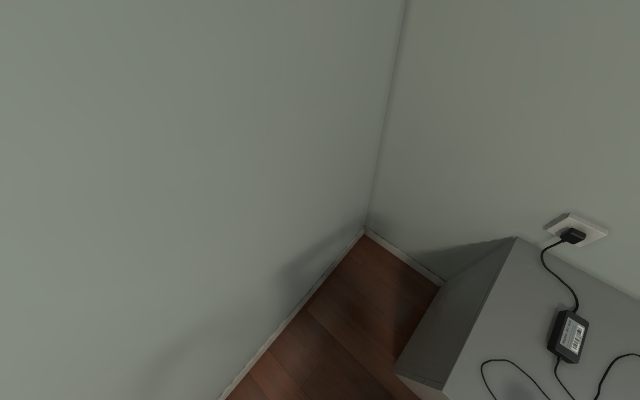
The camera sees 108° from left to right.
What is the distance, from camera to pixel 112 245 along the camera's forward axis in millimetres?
334

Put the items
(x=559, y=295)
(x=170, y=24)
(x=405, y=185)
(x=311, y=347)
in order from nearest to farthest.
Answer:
(x=170, y=24) < (x=559, y=295) < (x=405, y=185) < (x=311, y=347)

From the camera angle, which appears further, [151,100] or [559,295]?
[559,295]

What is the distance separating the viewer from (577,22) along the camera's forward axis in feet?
1.343

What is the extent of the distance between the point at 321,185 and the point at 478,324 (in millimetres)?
601

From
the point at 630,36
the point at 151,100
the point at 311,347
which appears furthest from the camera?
the point at 311,347

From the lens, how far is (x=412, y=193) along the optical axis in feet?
3.308

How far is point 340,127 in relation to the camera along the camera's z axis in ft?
2.105

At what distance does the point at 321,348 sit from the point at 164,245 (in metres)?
1.158

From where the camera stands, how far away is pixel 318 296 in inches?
55.42

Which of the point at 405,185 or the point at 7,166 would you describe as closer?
the point at 7,166

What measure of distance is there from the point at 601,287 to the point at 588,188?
0.356 metres

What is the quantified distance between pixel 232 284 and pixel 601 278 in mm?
1081

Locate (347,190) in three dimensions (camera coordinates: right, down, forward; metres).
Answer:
(0.112, -0.039, 0.948)

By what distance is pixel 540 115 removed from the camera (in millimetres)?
531

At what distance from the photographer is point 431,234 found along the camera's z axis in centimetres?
111.3

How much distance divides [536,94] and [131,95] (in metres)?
0.740

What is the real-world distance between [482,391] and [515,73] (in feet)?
2.485

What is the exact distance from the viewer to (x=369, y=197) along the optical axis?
1.267m

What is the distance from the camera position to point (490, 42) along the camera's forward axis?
1.658ft

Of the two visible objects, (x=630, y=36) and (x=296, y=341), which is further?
(x=296, y=341)

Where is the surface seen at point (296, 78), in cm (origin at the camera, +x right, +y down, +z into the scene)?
(-4.3, -22.4, 42.9)

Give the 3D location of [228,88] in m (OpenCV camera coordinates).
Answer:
(-0.134, -0.163, 0.341)
